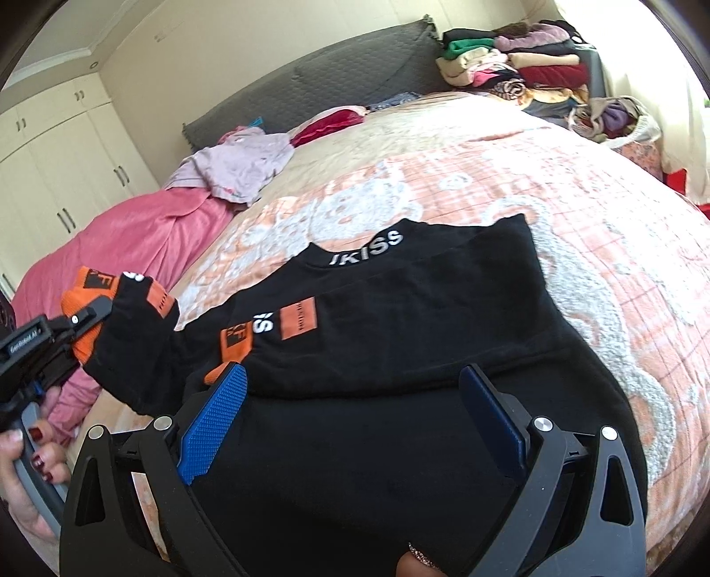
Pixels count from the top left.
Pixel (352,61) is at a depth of 142 cm.
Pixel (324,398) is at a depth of 21 cm.
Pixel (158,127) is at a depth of 176 cm.
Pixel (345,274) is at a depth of 31 cm.
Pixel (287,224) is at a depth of 52 cm.
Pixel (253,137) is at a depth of 137 cm.
